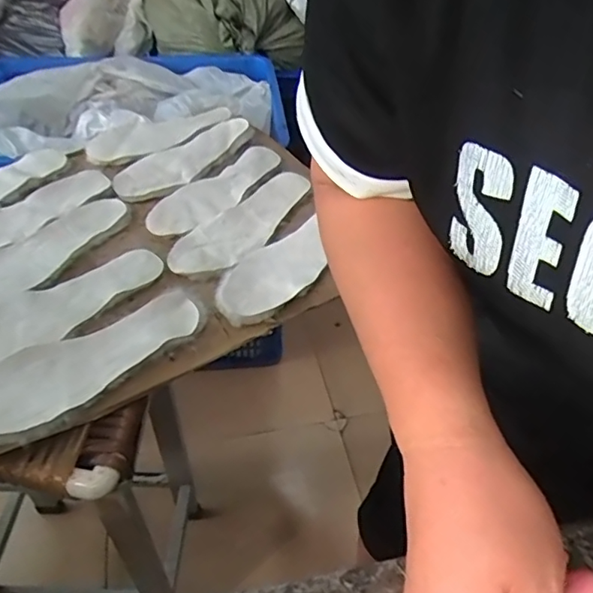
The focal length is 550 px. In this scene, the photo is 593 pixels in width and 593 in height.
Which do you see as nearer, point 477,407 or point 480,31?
point 480,31

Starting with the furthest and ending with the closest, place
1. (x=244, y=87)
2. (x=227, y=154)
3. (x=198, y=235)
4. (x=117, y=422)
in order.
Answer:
(x=244, y=87)
(x=227, y=154)
(x=198, y=235)
(x=117, y=422)

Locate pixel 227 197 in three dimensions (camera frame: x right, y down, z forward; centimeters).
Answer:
(-10.1, -14.4, 79.2)

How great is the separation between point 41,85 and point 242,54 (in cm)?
45.3

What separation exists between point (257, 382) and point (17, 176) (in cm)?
71.9

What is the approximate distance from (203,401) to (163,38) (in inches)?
31.84

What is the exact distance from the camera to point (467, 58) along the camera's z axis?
21.8 cm

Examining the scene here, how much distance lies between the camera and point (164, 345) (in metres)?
0.591

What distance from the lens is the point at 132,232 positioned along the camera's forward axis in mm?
752

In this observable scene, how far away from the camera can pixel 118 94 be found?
1.071 metres

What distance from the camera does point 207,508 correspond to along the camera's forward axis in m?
1.093

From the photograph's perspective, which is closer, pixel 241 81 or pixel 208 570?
pixel 208 570

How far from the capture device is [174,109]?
994 millimetres

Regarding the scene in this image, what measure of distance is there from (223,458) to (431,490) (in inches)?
39.46

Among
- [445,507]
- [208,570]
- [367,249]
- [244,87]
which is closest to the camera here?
[445,507]

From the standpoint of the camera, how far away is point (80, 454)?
53.2 centimetres

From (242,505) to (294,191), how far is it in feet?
2.203

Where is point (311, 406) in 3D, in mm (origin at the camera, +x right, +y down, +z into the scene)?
(37, 267, 1324)

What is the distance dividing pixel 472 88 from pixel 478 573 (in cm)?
19.5

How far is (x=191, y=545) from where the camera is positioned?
101.8cm

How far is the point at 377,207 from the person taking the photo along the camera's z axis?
335mm

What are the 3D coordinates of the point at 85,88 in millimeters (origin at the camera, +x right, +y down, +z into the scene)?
(-398, -392, 1032)

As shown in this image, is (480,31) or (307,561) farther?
(307,561)
